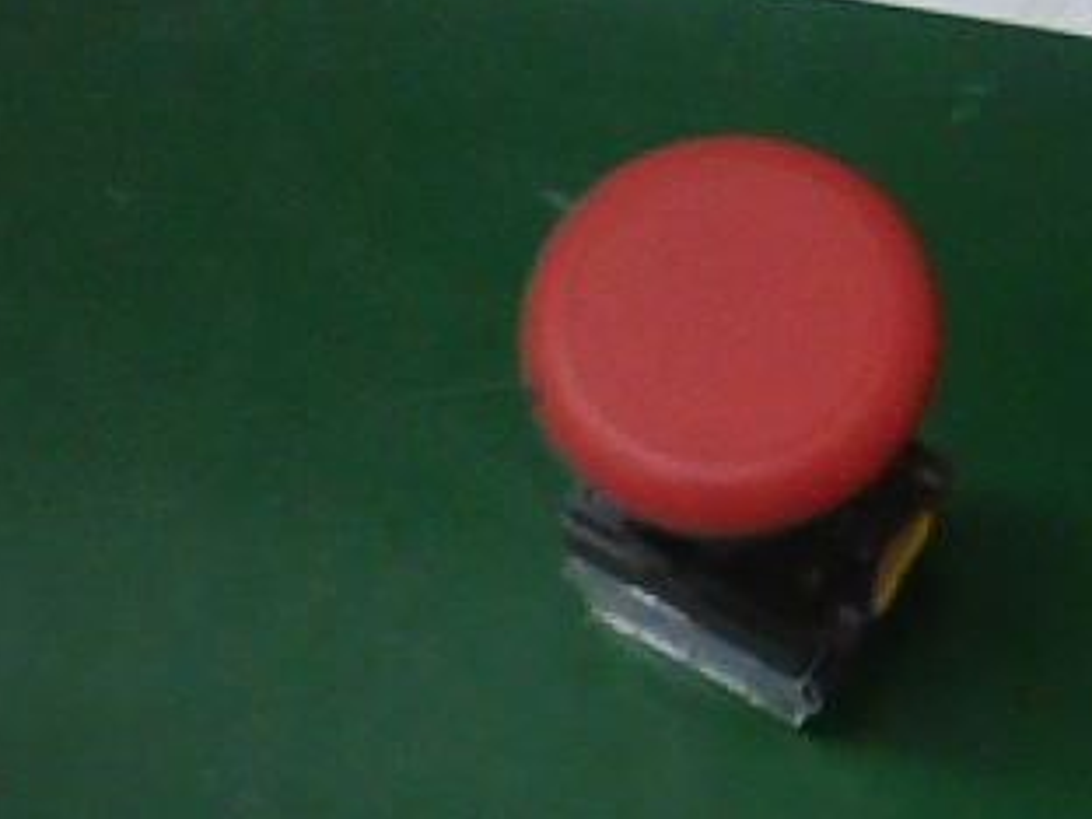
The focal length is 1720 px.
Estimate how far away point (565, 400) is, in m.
0.155
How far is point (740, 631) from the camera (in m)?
0.198
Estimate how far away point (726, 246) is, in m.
0.158
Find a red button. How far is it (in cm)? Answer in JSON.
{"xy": [729, 309], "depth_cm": 15.6}
